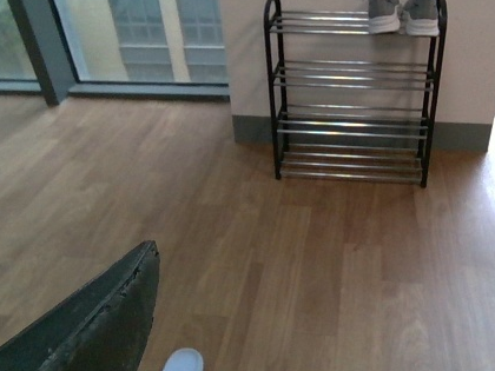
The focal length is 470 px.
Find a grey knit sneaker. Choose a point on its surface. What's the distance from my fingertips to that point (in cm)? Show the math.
Where the fingertips would meet: pixel (352, 258), depth ≈ 10.0 cm
Grey knit sneaker: pixel (418, 12), depth ≈ 121.2 cm
Ahead = object depth − fingertip depth = 121.2 − 10.0 = 111.2 cm
Right of the fingertips ≈ 25.8 cm
Down from the fingertips ≈ -38.6 cm
Total distance = √(ahead² + right² + down²) = √(111.2² + 25.8² + (-38.6)²) = 120.5 cm
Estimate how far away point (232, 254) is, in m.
1.152
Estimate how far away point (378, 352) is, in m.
0.934
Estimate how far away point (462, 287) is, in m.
1.069
